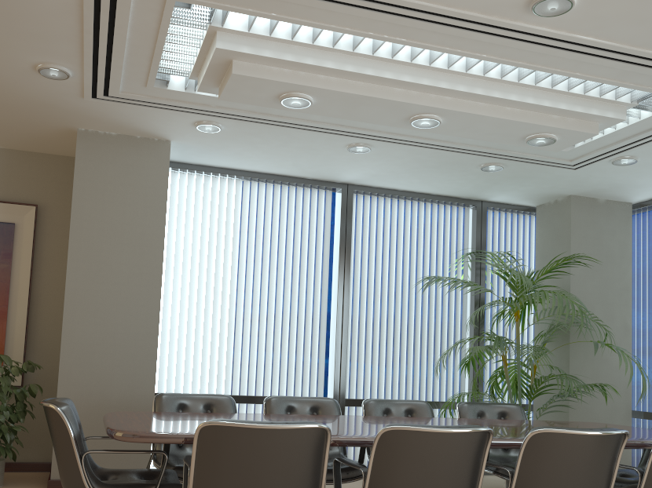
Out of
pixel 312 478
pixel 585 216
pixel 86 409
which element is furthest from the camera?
pixel 585 216

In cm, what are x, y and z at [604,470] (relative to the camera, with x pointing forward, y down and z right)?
(368, 121, 149)

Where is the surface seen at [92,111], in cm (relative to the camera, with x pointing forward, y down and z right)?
(551, -105, -185)

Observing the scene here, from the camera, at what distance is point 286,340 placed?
23.2ft

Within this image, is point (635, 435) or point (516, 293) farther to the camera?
point (516, 293)

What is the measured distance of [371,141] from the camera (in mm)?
5981

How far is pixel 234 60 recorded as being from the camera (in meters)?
4.28

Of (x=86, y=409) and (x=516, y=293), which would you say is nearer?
(x=86, y=409)

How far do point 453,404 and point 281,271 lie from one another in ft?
7.53

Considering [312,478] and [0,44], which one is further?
[0,44]

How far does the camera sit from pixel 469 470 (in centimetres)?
344

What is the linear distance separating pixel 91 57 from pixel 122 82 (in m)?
0.44

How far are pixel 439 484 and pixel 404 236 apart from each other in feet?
14.7

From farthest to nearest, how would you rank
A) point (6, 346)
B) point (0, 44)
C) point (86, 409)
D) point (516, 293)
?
point (516, 293) > point (6, 346) > point (86, 409) > point (0, 44)

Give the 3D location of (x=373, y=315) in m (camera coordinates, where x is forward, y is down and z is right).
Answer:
(7.46, 0.78, 0.51)

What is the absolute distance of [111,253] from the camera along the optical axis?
5.87 meters

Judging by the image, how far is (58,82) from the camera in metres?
4.97

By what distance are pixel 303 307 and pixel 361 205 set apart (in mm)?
1299

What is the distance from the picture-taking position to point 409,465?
10.9ft

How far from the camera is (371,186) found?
24.6ft

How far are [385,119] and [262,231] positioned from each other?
2.55 metres

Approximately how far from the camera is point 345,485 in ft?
20.9

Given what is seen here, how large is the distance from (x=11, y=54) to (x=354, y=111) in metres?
2.28
